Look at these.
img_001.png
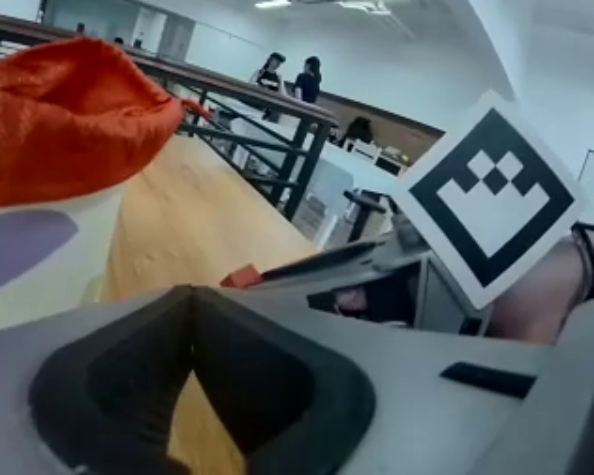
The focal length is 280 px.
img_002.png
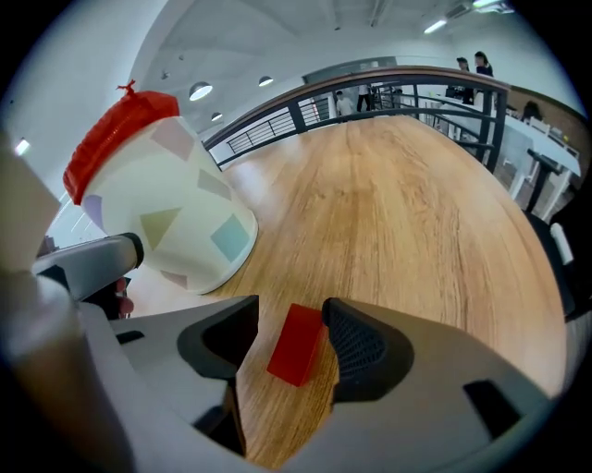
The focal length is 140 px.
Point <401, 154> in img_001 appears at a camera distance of 4.72 m.
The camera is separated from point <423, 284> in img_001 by 0.13 m.
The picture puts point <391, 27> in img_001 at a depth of 4.49 m.
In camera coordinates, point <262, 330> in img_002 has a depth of 0.12 m.
